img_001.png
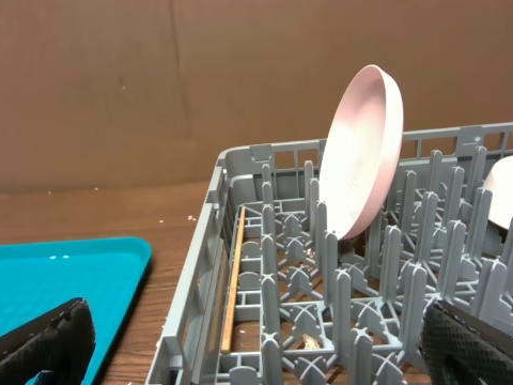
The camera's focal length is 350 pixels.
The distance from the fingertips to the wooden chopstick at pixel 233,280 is 0.263 m.
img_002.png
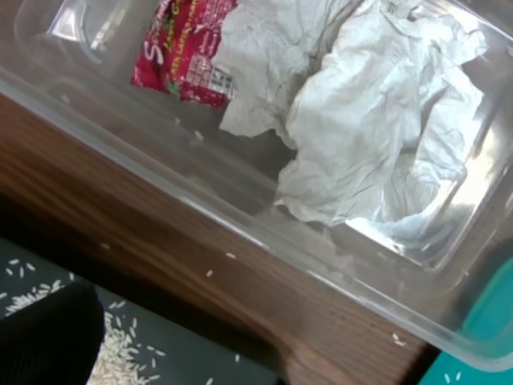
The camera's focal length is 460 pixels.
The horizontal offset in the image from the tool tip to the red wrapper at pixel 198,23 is 0.071 m to the left.
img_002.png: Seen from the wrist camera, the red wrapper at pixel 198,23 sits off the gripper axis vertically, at 0.019 m up.
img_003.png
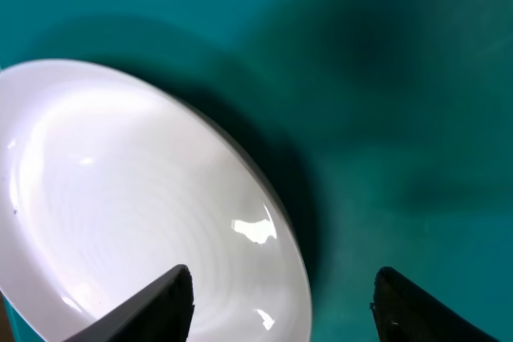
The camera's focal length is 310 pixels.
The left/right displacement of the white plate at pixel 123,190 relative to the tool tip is 0.078 m to the left.
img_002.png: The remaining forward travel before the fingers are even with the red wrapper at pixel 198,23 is 0.196 m.
